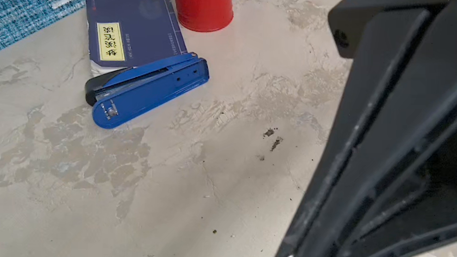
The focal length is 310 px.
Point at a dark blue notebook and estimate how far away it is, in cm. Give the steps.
Position in the image: (131, 20)
Edge pixels: (89, 35), (176, 16)
Apparent size = √((176 - 89)² + (35 - 16)²) = 89 px
Real size ≈ 13.0 cm
Depth = focal length × real size / apparent size = 310 × 13.0 / 89 = 45.3 cm
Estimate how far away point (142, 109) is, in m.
0.40
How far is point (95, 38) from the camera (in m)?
0.44
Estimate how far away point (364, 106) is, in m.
0.08
